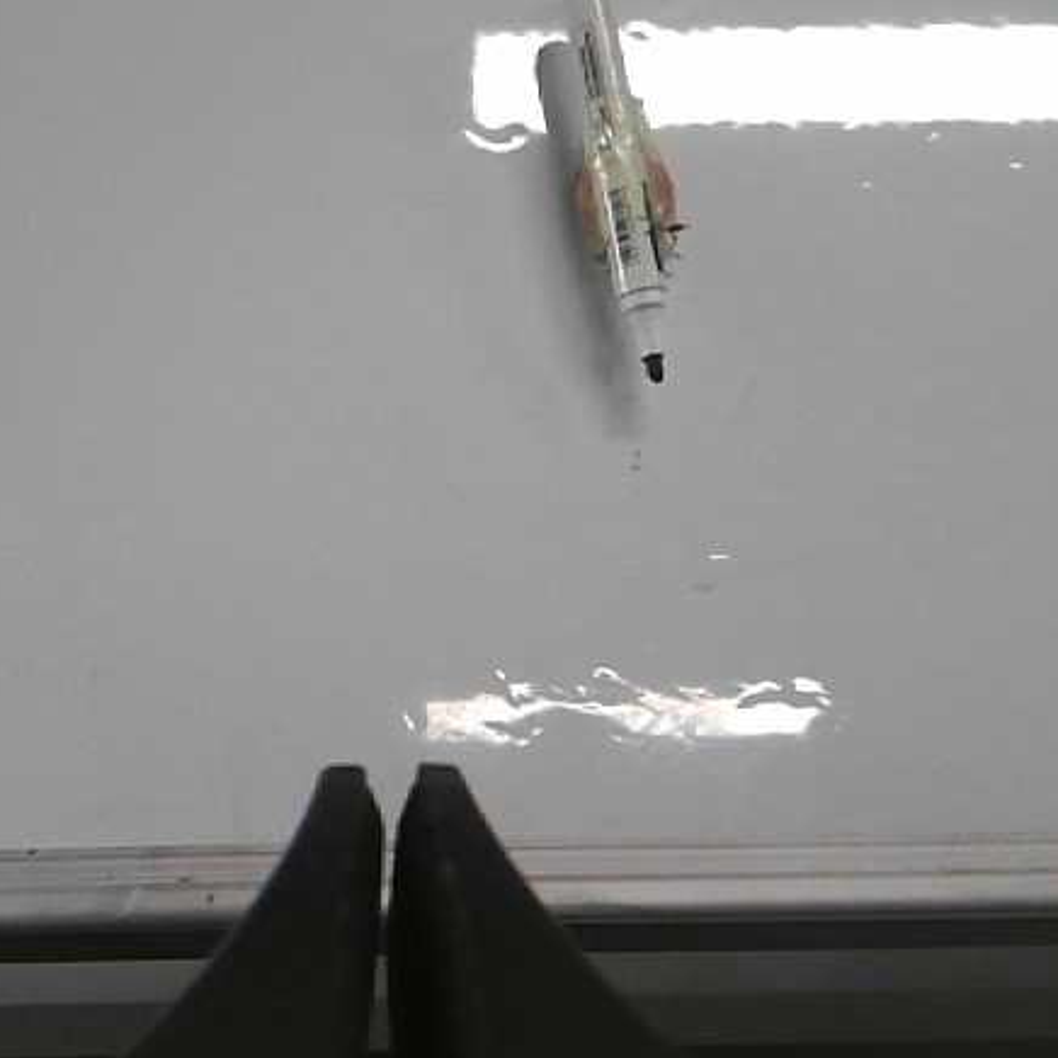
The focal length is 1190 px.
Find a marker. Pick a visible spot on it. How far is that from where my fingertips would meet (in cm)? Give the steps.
Where the fingertips would meet: at (385, 852), depth ~ 11.6 cm
Marker: at (627, 190), depth ~ 34.5 cm
Ahead = object depth - fingertip depth = 34.5 - 11.6 = 22.9 cm
Right of the fingertips ~ 6.9 cm
Down from the fingertips ~ -12.5 cm
Distance = sqrt(ahead**2 + right**2 + down**2) = sqrt(22.9**2 + 6.9**2 + (-12.5)**2) = 27.0 cm
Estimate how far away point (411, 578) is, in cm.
33.8
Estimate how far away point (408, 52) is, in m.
0.378
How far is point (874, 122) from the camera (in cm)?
37.9
